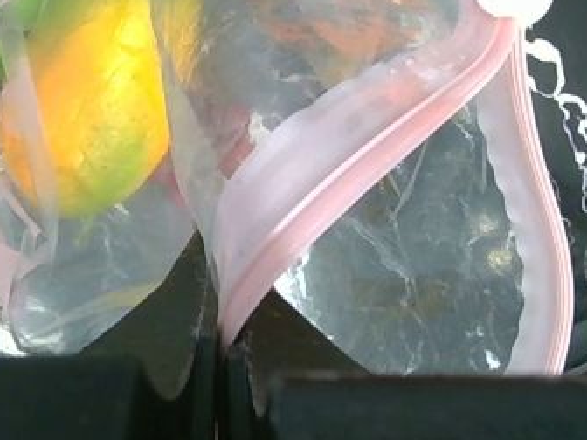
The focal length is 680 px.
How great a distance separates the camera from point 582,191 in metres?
0.435

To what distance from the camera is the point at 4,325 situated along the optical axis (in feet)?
1.147

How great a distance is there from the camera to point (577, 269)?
1.460 feet

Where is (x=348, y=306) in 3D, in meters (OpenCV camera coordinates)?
(0.030, 0.048, 0.397)

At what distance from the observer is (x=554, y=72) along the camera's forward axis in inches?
16.33

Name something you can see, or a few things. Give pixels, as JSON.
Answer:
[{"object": "zipper", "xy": [367, 149]}, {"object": "yellow-green fruit", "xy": [93, 93]}]

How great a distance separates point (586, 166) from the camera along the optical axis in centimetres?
43.3

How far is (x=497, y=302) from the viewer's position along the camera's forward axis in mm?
424

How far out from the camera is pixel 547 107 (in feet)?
1.374

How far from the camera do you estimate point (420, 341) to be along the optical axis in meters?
0.417

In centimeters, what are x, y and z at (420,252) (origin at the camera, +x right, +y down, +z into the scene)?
(7.2, 1.8, 40.4)
